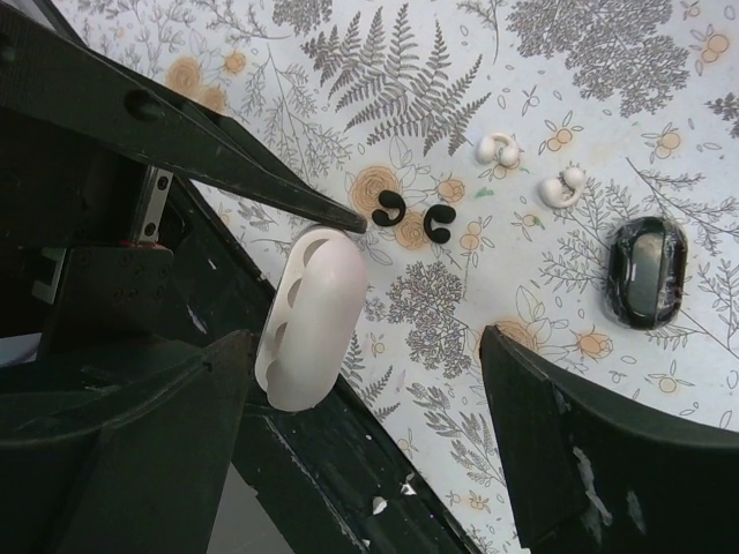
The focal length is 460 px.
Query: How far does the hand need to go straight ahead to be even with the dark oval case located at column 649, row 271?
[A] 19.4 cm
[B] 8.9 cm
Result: [B]
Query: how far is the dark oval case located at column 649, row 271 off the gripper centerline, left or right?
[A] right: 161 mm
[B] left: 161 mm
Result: [A]
